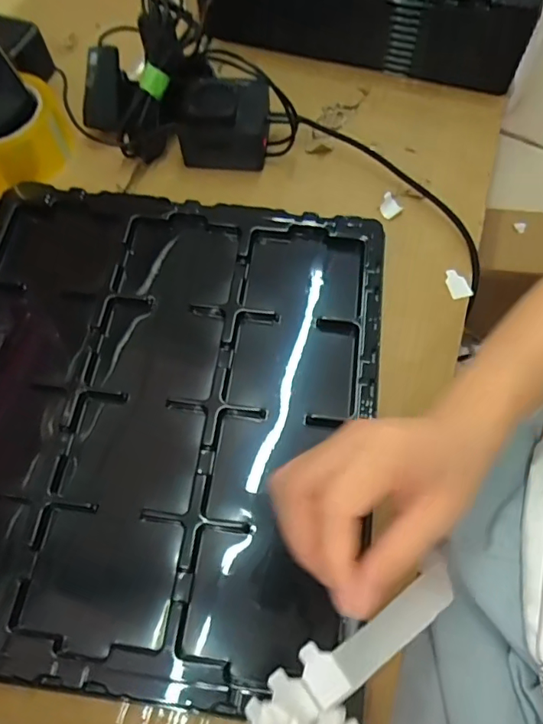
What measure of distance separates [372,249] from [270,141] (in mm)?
169

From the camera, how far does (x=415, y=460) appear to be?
0.806 ft

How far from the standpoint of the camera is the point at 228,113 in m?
0.46

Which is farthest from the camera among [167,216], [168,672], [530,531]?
[167,216]

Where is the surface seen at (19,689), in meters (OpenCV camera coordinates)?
(-0.155, 0.201, 0.315)

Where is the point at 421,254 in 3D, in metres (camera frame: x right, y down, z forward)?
(0.131, -0.094, 0.449)

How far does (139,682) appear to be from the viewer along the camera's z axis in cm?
30.6

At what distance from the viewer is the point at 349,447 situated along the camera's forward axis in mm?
252

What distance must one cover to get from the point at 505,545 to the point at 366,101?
446mm

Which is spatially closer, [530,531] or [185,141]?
[530,531]

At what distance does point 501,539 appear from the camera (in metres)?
0.41

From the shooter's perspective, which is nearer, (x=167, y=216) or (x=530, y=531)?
(x=530, y=531)

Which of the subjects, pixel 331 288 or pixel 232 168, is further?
pixel 232 168

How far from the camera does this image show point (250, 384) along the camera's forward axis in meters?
0.39

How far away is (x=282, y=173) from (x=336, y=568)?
1.271ft

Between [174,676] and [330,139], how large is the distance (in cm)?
46.0

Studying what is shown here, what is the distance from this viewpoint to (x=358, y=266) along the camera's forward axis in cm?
43.3

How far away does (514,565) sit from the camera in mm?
397

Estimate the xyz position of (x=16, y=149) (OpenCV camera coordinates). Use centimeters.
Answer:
(-24.0, -20.0, 48.2)

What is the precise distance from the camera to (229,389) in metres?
0.39

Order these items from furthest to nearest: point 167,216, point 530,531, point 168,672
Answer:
point 167,216
point 530,531
point 168,672

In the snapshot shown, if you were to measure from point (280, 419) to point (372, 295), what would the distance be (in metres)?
0.13

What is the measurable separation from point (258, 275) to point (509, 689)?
37.8cm
